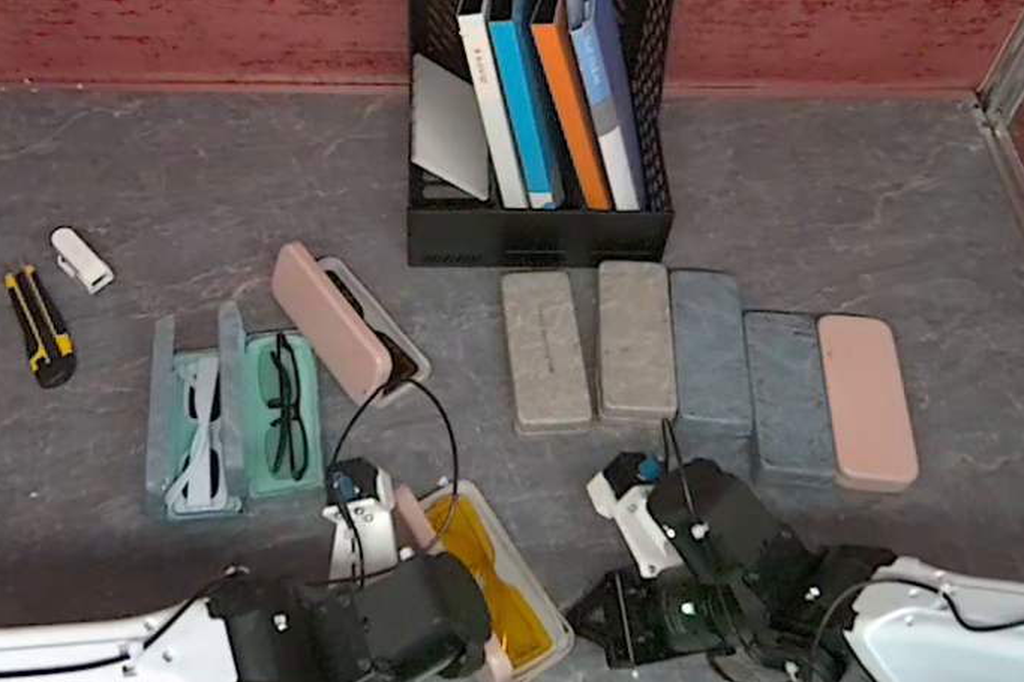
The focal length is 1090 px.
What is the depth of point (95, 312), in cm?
104.8
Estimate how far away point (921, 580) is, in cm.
61.0
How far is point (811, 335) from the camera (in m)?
1.002
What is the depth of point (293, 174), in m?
1.160
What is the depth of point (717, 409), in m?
0.945
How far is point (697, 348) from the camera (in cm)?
98.6
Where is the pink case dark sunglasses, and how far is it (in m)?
(377, 364), 0.926 m
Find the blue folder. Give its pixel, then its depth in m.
(618, 131), 0.947 m
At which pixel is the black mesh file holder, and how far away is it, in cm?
(453, 224), 102.9 cm
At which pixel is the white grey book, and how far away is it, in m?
(453, 134), 1.114 m
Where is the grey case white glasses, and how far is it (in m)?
(195, 399), 0.961 m
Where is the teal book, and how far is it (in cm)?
(532, 132), 94.9 cm
